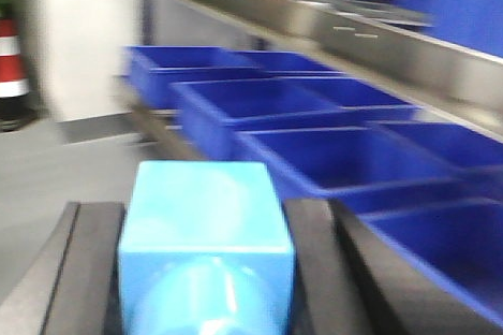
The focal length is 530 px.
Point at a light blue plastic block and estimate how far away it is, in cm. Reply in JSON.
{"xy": [206, 249], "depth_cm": 9.1}
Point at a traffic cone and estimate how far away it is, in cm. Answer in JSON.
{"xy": [9, 112], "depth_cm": 262.2}
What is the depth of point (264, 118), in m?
1.617
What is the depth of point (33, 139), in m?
2.498
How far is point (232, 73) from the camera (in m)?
2.105
